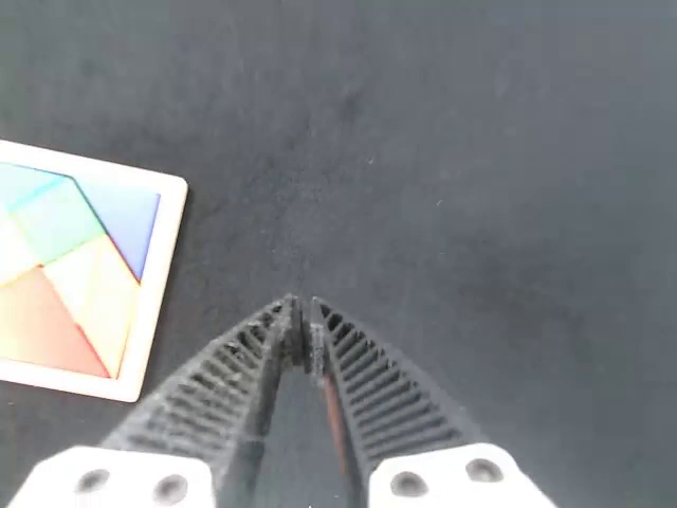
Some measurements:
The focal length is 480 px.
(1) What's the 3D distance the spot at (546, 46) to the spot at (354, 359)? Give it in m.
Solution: 0.290 m.
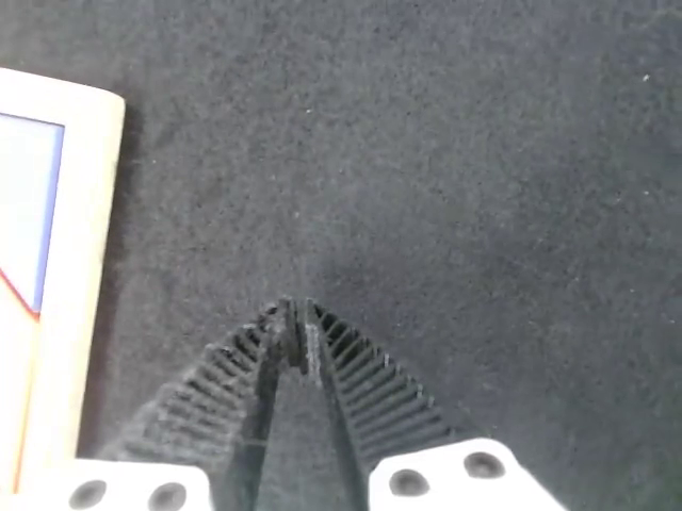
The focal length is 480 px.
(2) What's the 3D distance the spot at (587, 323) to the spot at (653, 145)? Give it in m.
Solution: 0.052 m.
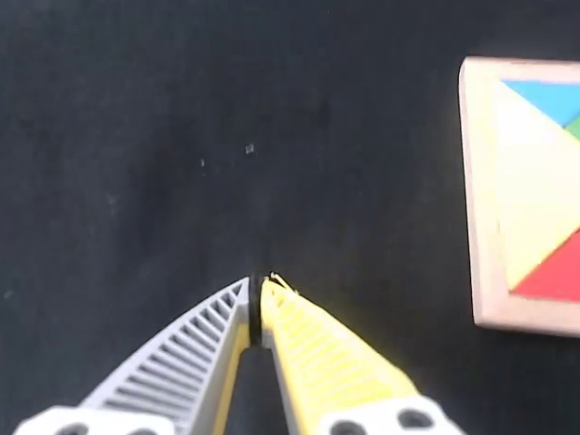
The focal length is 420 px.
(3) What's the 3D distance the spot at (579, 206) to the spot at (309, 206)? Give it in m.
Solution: 0.104 m.
